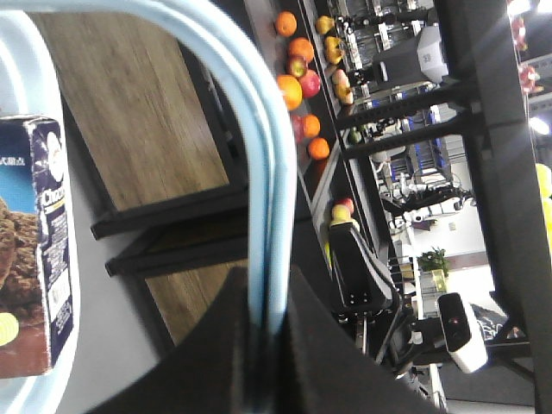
> Does the gap between the lens and point (312,211) exceed 0.5m?
yes
> Does the gap between the lens and point (139,364) exceed 0.9m?
yes
> Does the gap between the lens and point (543,251) exceed 0.65m?
yes
> Does the gap between the lens and point (34,132) exceed 0.3m?
no
> Does the gap between the lens and point (15,108) exceed 0.1m?
yes
> Does the gap between the lens and point (414,324) exceed 1m?
no
> distance from camera to point (120,30)? Report lengths in m. Roughly is fine.
approximately 1.12m
> what is distance between point (120,30) and point (414,324)
Report lengths in m. Roughly is fine.
approximately 1.02m
